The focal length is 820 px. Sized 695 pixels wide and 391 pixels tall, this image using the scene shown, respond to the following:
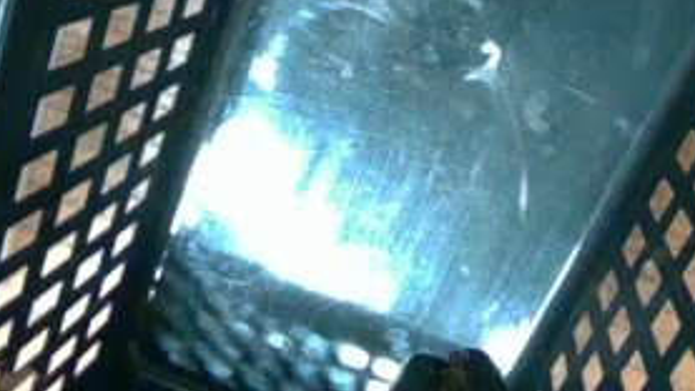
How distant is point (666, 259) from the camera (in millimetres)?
156

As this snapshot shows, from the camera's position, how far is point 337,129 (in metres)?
0.20

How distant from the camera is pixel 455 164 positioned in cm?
19.4

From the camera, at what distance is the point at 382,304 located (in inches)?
8.38

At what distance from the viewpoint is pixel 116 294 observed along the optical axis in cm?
20.7

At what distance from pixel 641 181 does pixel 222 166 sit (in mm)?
101

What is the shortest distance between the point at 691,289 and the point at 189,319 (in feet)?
0.44

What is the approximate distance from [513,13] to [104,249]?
0.10 meters

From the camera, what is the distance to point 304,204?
205 millimetres

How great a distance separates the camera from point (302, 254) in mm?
211

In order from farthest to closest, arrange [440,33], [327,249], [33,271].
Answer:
[327,249], [440,33], [33,271]

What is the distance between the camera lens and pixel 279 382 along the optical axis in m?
0.23

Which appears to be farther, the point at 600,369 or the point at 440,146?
the point at 440,146

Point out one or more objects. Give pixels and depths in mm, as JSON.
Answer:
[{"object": "black perforated plastic basket", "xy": [400, 46], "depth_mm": 185}]

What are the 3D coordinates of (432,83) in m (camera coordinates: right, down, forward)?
(0.020, -0.026, 0.187)

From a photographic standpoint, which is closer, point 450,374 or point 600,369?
point 450,374

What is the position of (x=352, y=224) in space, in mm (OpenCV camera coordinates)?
(2, 7, 205)

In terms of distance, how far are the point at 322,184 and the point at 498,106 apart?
4.7cm
